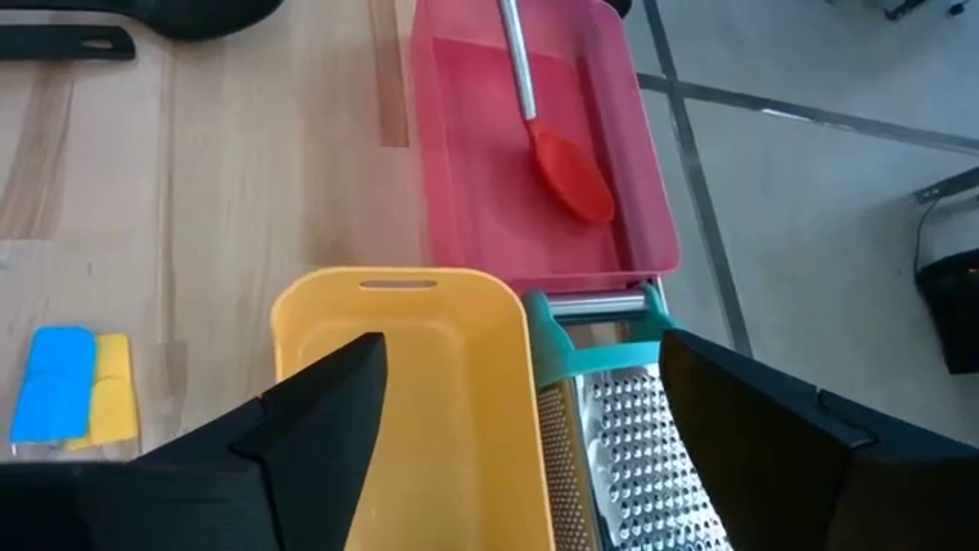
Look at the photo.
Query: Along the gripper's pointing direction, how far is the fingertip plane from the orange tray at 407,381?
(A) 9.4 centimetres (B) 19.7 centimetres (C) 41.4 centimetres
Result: (B)
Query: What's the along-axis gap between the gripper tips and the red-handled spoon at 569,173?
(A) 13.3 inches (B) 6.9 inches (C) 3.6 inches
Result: (A)
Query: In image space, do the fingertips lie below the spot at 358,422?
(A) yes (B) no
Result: (B)
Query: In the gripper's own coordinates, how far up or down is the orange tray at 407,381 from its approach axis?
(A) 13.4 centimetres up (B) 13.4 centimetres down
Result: (B)
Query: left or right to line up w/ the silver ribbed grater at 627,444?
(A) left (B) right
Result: (B)
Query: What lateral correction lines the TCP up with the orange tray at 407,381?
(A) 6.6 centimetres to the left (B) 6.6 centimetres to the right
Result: (A)
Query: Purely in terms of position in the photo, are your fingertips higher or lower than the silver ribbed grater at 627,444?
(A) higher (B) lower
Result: (A)
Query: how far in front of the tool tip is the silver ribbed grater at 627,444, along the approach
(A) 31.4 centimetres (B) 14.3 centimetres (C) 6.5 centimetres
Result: (B)
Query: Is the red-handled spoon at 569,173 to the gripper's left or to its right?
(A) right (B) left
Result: (A)
